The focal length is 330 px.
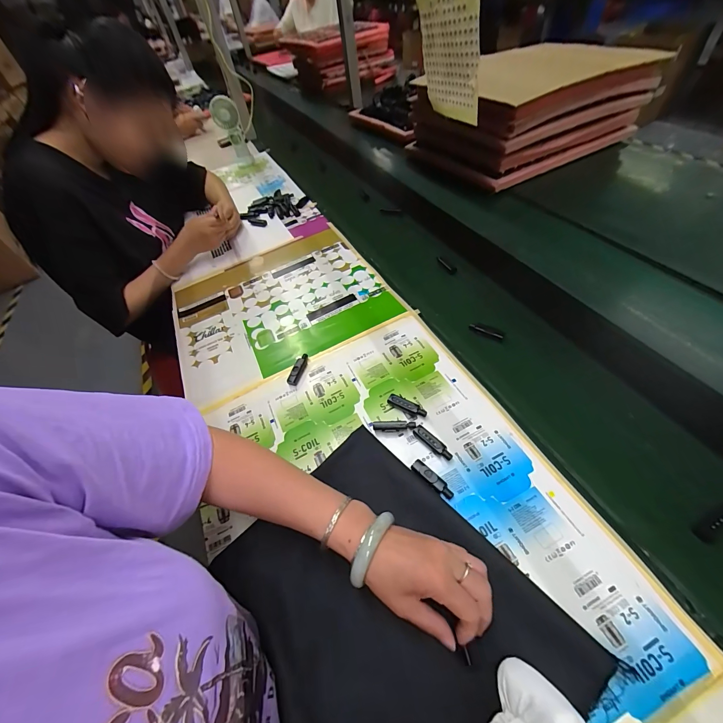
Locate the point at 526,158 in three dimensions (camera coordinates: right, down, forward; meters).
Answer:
(0.384, -0.473, 0.772)

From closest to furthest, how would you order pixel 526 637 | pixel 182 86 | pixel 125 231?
pixel 526 637 < pixel 125 231 < pixel 182 86

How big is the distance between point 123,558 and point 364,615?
0.221m

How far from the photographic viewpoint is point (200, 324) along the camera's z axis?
0.637m

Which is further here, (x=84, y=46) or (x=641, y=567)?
(x=84, y=46)

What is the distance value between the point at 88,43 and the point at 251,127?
65.3cm

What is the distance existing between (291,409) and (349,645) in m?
0.285

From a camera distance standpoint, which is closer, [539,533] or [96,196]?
[539,533]

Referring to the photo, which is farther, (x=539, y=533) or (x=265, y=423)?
(x=265, y=423)

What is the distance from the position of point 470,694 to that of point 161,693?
237 millimetres

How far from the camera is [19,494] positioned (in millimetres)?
175

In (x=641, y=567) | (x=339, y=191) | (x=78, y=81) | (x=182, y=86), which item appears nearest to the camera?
(x=641, y=567)

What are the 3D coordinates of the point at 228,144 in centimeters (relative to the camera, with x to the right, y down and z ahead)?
(-47.9, -77.8, 119.0)

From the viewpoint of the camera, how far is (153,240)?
749 mm

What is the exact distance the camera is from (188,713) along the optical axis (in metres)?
0.186

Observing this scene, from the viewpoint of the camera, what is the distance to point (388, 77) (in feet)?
5.213

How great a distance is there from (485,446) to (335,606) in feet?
0.784

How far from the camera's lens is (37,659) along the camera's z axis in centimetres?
14.9

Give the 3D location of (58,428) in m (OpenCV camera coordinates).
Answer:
(-0.196, 0.043, 0.215)

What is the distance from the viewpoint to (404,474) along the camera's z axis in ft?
1.307

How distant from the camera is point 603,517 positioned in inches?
13.99

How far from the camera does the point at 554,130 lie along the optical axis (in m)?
0.751

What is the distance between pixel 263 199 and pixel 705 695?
1.079m
